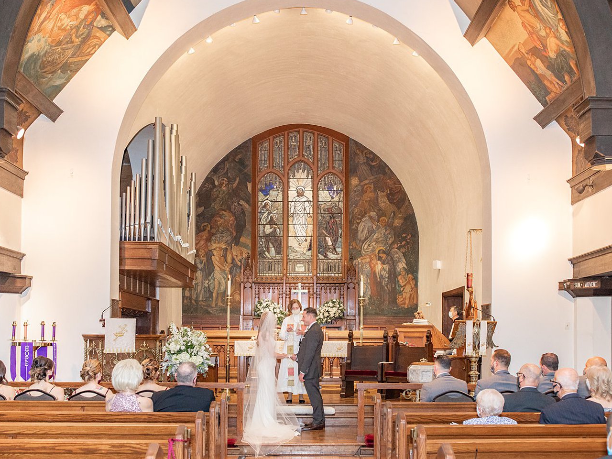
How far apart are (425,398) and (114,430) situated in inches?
131

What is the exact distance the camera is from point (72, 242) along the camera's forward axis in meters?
9.62

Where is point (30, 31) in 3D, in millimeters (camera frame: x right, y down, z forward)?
(-2936, -2115, 8062)

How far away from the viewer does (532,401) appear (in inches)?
239

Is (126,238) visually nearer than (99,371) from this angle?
No

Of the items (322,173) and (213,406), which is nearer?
(213,406)

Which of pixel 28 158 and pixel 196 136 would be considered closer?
pixel 28 158

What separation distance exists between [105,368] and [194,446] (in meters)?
4.92

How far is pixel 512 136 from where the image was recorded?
9.99 m

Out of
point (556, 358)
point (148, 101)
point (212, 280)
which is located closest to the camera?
point (556, 358)

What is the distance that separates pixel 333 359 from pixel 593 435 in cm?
1168

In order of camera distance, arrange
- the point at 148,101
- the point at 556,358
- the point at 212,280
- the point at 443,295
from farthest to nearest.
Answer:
the point at 212,280, the point at 443,295, the point at 148,101, the point at 556,358

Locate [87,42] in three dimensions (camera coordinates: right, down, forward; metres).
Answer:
(-2.70, -2.31, 9.34)

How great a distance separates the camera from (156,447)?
361cm

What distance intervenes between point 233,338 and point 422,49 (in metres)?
7.70

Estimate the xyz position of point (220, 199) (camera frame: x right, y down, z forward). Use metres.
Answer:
(-2.10, -0.74, 18.54)

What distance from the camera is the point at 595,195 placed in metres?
9.37

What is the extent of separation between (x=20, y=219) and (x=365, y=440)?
5.10m

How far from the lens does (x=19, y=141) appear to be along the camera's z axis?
963 cm

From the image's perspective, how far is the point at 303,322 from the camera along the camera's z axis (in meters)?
10.6

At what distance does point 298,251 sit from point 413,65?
697 centimetres

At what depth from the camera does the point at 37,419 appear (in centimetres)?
520

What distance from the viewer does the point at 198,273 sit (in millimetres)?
18351
